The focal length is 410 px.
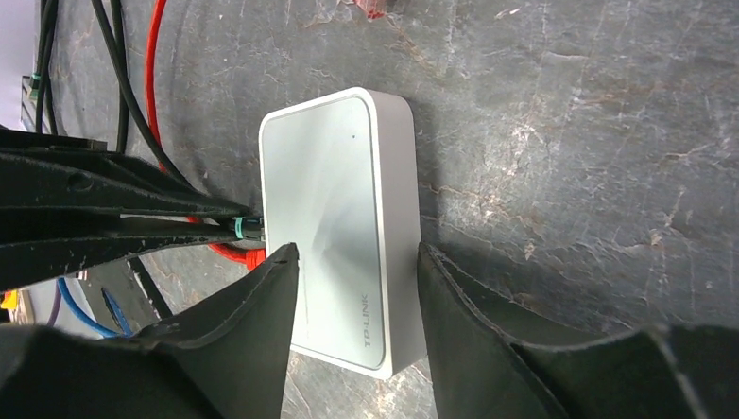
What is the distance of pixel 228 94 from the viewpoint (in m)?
0.238

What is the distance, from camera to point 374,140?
13.8cm

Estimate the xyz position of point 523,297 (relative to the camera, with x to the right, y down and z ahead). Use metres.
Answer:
(0.049, 0.028, 0.131)

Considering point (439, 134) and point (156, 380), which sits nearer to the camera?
point (156, 380)

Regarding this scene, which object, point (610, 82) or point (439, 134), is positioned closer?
point (610, 82)

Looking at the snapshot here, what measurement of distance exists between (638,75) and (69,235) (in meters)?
0.217

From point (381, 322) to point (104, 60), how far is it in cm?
39.3

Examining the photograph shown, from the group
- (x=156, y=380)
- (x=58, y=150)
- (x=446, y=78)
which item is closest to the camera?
(x=156, y=380)

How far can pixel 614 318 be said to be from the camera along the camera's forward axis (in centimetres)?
11.5

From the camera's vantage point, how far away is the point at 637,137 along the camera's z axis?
4.25 inches

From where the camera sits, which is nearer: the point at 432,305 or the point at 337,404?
the point at 432,305

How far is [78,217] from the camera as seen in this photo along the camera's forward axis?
0.177 m

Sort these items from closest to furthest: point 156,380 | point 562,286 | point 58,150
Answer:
point 156,380 < point 562,286 < point 58,150

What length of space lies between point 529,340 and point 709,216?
68mm

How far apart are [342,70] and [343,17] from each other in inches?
0.88

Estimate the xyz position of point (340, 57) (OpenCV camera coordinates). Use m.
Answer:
(-0.013, -0.066, 0.176)

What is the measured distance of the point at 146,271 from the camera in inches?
13.41

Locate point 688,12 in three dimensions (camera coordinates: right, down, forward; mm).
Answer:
(77, -48, 99)

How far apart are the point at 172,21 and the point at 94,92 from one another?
0.617ft

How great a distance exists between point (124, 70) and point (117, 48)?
2.9 cm

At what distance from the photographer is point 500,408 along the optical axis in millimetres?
62

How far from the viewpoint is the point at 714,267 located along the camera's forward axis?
0.100 meters

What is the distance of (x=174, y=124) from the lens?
28.8 centimetres
